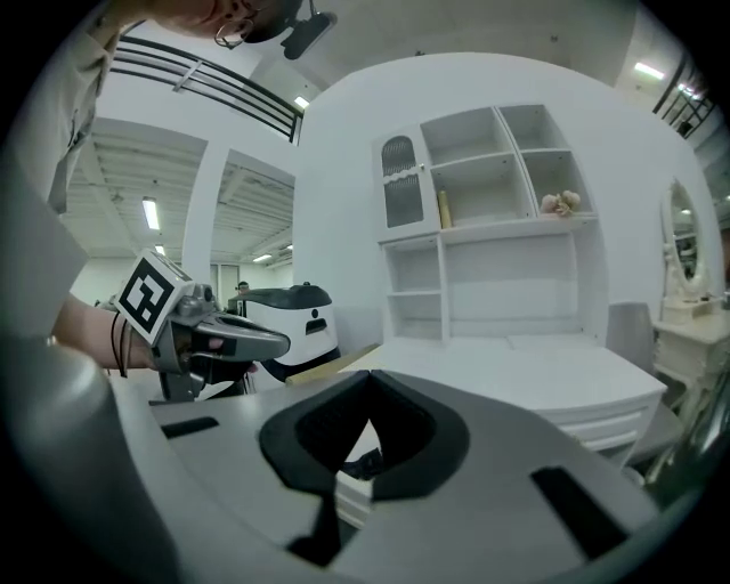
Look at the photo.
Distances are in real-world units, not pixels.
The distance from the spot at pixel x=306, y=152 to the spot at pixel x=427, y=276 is one hundred ninety-two centimetres.
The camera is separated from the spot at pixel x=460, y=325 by eighty-five centimetres.
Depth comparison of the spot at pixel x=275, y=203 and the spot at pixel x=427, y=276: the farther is the spot at pixel x=275, y=203.
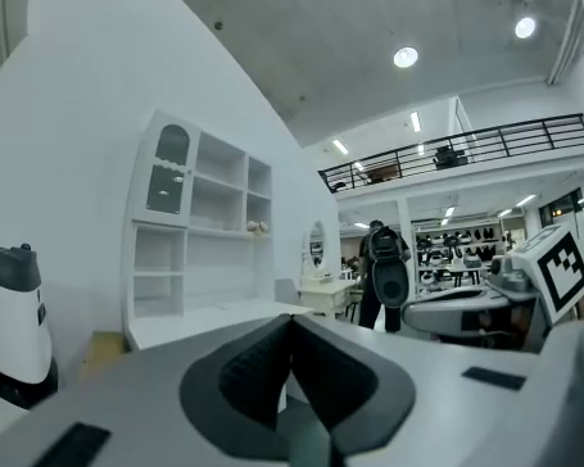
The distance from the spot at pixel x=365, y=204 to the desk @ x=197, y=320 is four hundred thirty-seven centimetres.
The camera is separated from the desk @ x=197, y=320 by ninety-four centimetres.
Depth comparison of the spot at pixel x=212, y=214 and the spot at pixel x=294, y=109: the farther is the spot at pixel x=294, y=109.
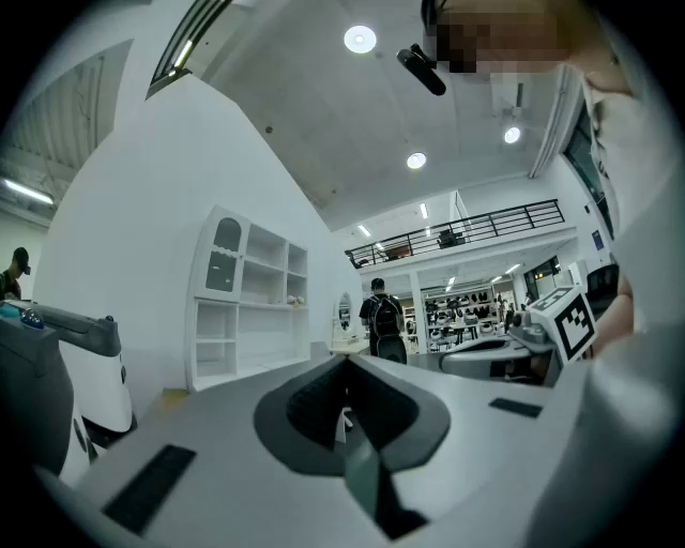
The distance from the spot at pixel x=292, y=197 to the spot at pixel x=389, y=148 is three hundred eighty centimetres.
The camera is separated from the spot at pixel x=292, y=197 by one hundred ninety-seven centimetres.
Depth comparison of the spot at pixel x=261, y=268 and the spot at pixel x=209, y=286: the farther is the spot at pixel x=261, y=268.
